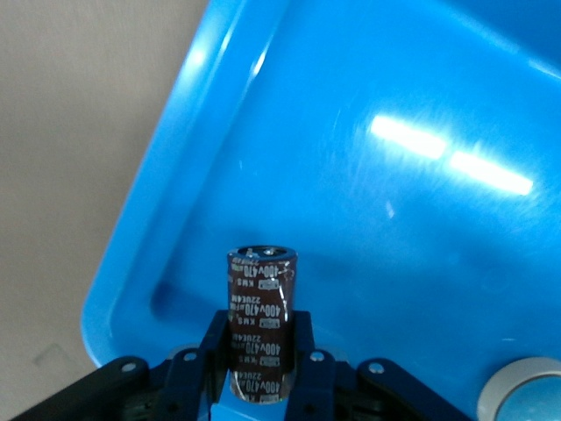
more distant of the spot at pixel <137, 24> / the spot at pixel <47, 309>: spot at pixel <47, 309>
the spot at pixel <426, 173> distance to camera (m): 0.18
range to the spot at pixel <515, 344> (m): 0.20
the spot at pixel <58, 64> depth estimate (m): 0.17
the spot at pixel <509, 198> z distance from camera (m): 0.18
